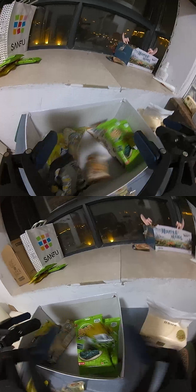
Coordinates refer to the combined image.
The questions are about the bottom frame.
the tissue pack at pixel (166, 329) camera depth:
15.8 centimetres
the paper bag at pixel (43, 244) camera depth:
58.2 centimetres
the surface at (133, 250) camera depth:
47.7 centimetres
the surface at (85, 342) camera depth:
18.9 centimetres
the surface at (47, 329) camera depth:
24.9 centimetres
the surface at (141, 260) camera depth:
34.3 centimetres
